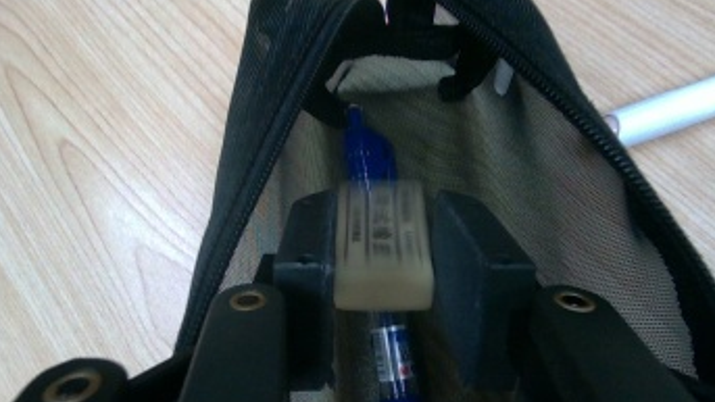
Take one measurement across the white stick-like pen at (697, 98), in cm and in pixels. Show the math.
Physical size ≈ 1.2 cm
Opposite edges: (692, 83), (704, 118)
Apparent size = √((704 - 692)² + (118 - 83)²) = 37 px
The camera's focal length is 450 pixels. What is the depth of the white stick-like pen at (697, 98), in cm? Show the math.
Distance = focal length × physical size / apparent size = 450 × 1.2 / 37 = 14.6 cm
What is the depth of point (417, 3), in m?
0.12
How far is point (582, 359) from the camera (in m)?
0.06
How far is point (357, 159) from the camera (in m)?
0.15
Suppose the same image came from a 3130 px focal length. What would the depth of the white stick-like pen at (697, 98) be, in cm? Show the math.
Distance = focal length × physical size / apparent size = 3130 × 1.2 / 37 = 101.5 cm
